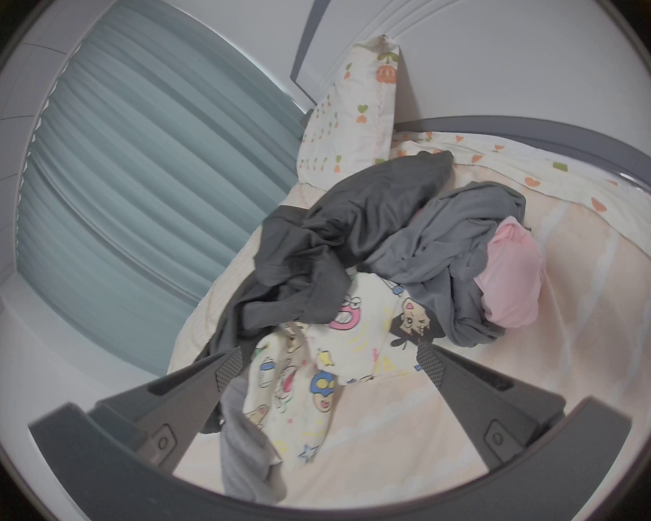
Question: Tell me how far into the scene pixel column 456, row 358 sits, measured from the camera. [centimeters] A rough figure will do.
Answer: Pixel column 456, row 358 sits about 6 cm away.

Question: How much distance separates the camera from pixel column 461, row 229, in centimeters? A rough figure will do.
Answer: That's 14 cm.

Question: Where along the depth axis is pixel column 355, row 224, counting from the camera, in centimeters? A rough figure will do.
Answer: 25 cm or so.

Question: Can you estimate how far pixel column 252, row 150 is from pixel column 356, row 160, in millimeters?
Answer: My estimate is 1098 mm.

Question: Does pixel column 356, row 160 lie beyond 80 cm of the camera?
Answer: no

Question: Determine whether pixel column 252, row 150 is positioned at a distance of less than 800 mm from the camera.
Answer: no

